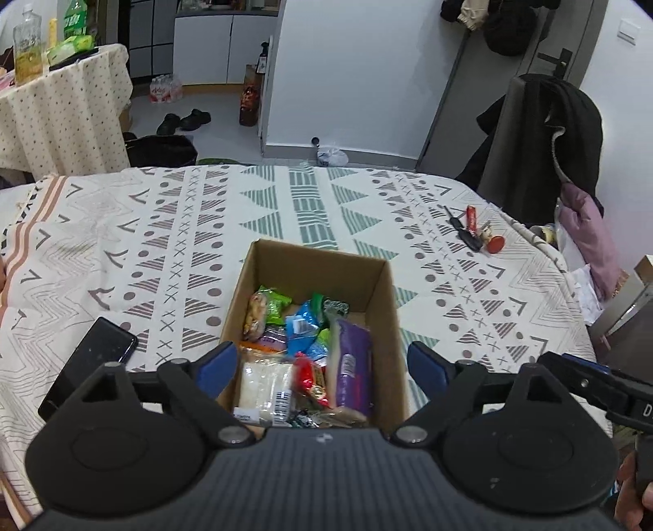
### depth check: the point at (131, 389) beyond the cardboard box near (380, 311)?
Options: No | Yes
No

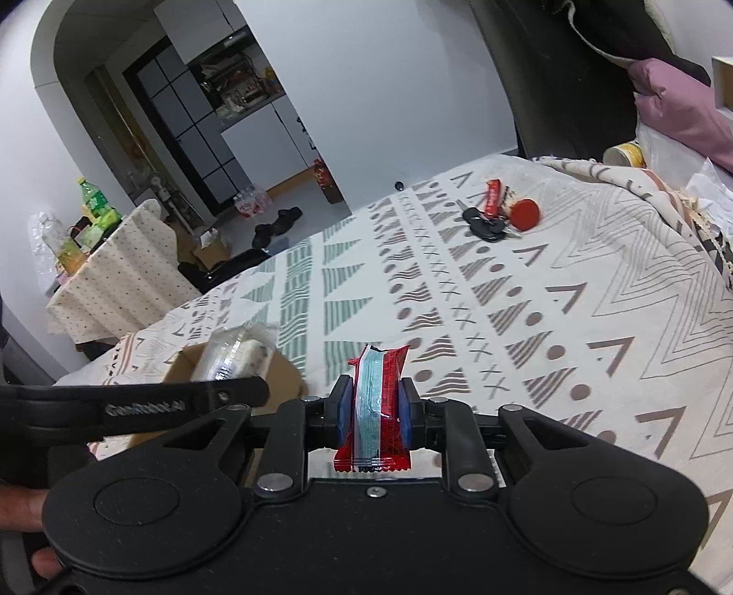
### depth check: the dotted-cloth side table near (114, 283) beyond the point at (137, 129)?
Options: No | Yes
No

